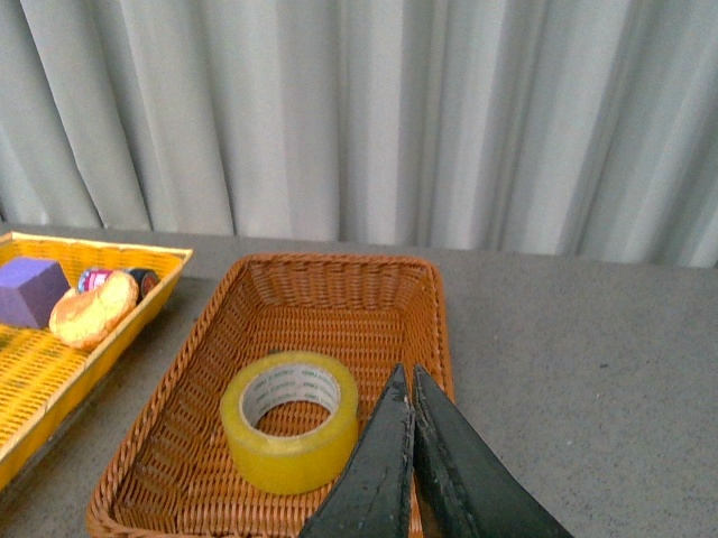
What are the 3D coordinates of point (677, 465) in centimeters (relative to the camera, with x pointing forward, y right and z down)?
(37.4, 26.8, 16.2)

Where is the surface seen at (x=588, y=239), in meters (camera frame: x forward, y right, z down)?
(0.700, 0.359, -0.056)

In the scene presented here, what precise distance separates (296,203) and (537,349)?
396 millimetres

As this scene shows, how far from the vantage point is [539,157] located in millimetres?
636

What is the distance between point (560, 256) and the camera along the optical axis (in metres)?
0.682

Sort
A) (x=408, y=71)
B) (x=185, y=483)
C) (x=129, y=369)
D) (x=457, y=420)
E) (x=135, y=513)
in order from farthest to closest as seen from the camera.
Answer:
(x=408, y=71) > (x=129, y=369) > (x=185, y=483) > (x=135, y=513) > (x=457, y=420)

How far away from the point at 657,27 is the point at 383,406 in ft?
2.205

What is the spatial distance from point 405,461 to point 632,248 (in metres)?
0.717

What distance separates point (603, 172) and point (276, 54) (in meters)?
0.486

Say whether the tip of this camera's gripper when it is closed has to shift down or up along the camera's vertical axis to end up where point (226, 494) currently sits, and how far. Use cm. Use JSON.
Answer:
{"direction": "down", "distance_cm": 14.8}

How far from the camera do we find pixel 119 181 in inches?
26.94

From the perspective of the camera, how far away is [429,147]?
657 mm

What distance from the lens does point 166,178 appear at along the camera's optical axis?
0.668 m

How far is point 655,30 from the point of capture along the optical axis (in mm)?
546

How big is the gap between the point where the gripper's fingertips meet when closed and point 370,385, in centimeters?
34.9

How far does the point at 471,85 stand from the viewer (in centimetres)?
58.6

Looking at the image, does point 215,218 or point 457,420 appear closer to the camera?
point 457,420

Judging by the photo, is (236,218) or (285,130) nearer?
(285,130)

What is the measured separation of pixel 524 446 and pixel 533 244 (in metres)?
0.384

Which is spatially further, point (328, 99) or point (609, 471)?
point (328, 99)

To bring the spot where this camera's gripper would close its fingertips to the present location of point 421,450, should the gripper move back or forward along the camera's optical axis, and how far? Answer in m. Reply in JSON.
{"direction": "back", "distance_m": 0.019}

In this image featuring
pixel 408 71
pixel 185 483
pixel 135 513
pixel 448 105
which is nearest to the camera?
pixel 135 513

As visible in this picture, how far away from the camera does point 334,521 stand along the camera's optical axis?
0.059m

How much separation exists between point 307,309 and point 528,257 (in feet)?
1.167

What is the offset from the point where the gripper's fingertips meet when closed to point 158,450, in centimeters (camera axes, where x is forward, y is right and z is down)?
(23.8, -16.1, 11.2)

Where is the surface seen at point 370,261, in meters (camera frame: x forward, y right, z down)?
(0.524, 0.013, -0.015)

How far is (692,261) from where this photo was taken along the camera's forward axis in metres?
0.658
